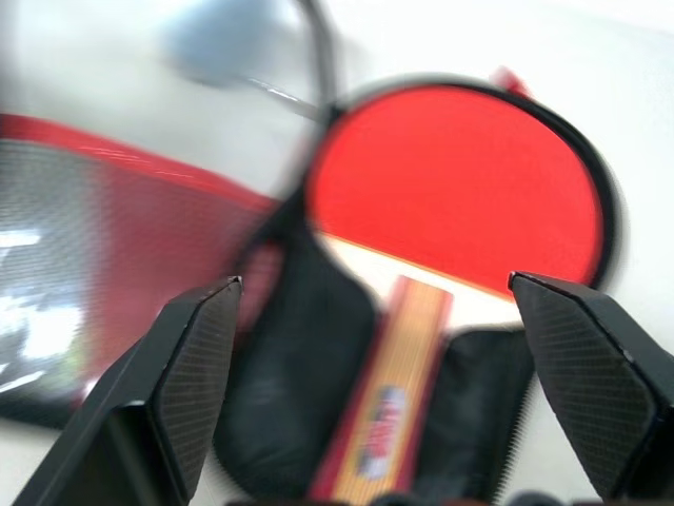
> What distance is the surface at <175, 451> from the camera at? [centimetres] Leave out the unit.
6.4
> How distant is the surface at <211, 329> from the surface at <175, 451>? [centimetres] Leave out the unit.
2.3
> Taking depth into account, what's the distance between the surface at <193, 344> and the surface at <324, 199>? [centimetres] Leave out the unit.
15.3
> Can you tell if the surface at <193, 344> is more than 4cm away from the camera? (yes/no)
Yes.
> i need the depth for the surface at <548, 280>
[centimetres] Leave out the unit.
9.5
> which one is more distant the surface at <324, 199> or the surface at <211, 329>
surface at <324, 199>
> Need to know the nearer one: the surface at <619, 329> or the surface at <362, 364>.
surface at <619, 329>
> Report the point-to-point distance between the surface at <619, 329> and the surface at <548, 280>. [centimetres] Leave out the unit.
2.5
